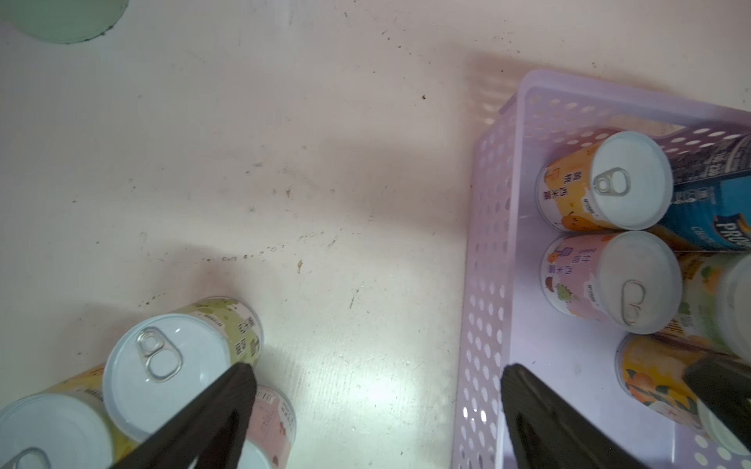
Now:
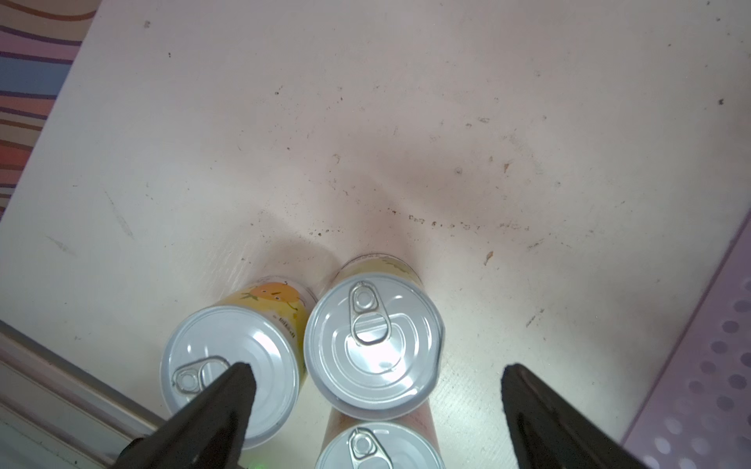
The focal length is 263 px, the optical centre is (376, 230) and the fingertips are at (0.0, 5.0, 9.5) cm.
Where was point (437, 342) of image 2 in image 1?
[228, 353]
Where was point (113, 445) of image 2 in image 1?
out of view
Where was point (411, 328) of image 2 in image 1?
[198, 350]
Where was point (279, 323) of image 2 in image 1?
[83, 394]
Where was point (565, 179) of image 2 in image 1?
[336, 185]
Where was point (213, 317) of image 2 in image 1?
[22, 409]
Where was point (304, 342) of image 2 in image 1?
[105, 400]
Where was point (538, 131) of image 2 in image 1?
[303, 158]
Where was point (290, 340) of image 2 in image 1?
[96, 404]
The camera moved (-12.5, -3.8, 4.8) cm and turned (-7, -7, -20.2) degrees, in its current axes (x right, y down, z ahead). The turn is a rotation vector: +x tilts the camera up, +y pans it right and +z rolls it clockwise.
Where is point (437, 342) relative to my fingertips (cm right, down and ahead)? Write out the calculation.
Same point in image 1: (228, 353)
Lens distortion: small
With the camera's turn undone = (228, 353) rotated by (7, 7, 20.2) degrees = (247, 263)
Shift in x = 247 - 437 = -190 px
Pixels from centre = 247 - 376 = -129 px
Depth = (focal length * move right - pixels from centre * move ahead) / shift = (263 * (-12.5) - (-129) * 4.8) / (-190) = (-3287.5 - (-619.2)) / (-190) = -2668.3 / (-190) = 14.0 cm
Right of the camera: about 3.3 cm
Down from the camera: about 5.6 cm
Offset = (right, down, depth) - fingertips = (3.3, 5.6, 14.0) - (0.0, 5.0, 9.5) = (3.3, 0.6, 4.5) cm
Between the fingers? no
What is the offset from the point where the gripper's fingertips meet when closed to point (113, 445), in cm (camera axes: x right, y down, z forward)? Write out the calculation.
Same point in image 1: out of view, so can't triangulate
Depth by eye: about 20.6 cm
Right of the camera: about -20.7 cm
Down from the camera: about 15.8 cm
Offset = (right, down, depth) - fingertips = (-20.7, 15.8, 20.6) - (0.0, 5.0, 9.5) = (-20.7, 10.8, 11.1) cm
Between the fingers? no
